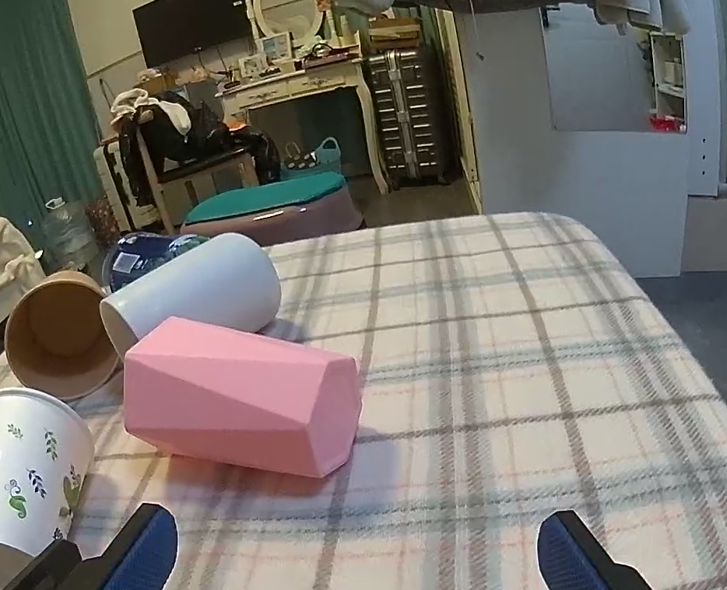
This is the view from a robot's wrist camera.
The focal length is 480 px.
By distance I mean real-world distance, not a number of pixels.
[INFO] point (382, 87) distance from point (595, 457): 2.28 metres.
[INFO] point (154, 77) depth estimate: 2.40 metres.
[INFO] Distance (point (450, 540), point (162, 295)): 0.20 metres.
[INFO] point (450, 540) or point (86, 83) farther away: Point (86, 83).
